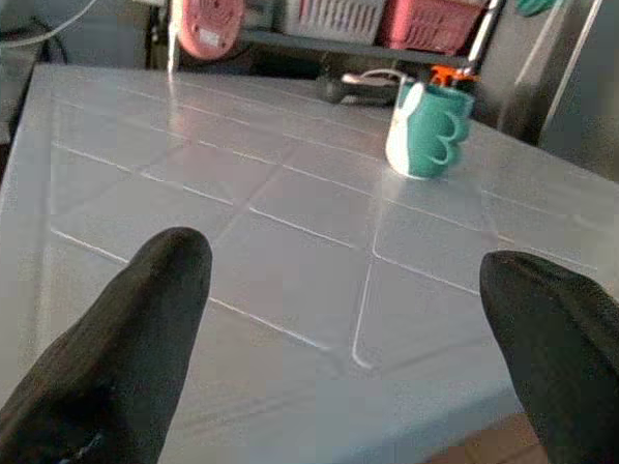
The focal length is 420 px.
Which is nearer to us in this shot, the point at 124,176 or the point at 533,320?
Answer:
The point at 533,320, I think.
camera to the point at 294,455 distance pls
Answer in cm.
Answer:
It's 18 cm away.
The point at 139,343 is how far from the camera in cm?
Answer:
7 cm from the camera.
